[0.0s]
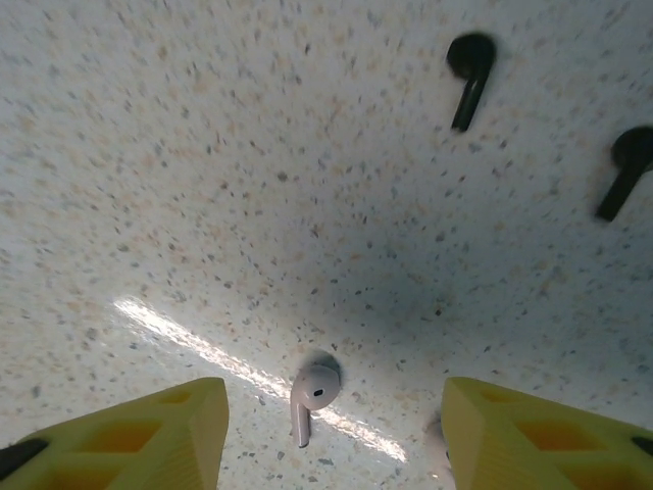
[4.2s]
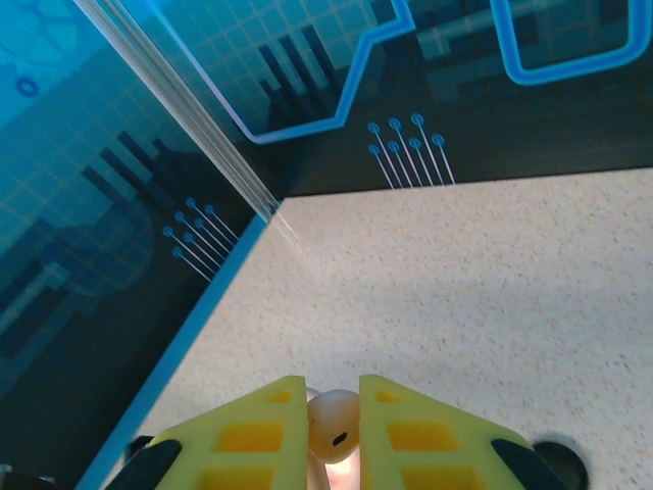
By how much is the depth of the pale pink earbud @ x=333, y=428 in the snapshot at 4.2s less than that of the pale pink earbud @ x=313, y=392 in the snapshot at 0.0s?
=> 53 mm
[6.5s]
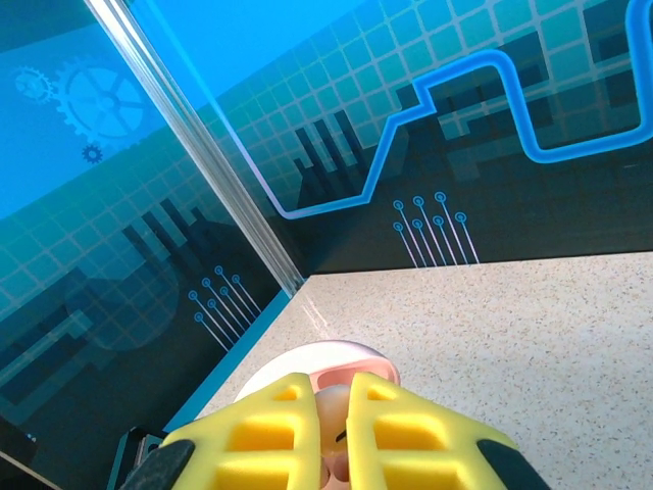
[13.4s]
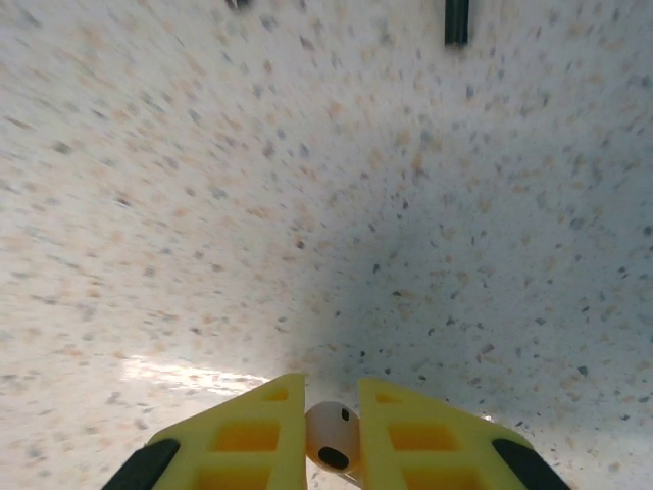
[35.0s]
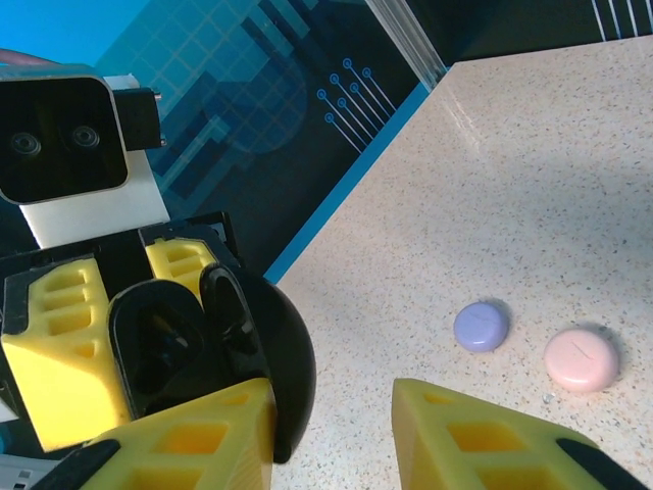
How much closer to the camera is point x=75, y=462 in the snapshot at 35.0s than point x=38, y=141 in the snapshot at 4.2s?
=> 522 mm
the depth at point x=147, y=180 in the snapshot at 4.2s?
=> 708 mm
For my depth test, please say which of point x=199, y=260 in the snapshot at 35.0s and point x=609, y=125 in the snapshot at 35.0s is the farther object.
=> Point x=609, y=125 in the snapshot at 35.0s
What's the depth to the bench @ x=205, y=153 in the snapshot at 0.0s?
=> 154 mm
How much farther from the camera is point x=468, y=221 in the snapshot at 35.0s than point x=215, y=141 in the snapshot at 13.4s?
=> 367 mm
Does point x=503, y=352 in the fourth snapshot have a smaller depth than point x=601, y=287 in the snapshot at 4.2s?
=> Yes
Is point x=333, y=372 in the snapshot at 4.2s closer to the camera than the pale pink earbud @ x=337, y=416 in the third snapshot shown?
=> No
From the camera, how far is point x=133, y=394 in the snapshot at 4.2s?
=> 695 mm
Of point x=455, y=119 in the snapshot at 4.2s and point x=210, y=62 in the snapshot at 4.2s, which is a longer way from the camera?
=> Point x=210, y=62 in the snapshot at 4.2s
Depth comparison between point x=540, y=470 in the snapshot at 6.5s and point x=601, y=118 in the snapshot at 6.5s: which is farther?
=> Point x=601, y=118 in the snapshot at 6.5s
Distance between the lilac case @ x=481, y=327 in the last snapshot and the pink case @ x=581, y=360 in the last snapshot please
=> 87 mm
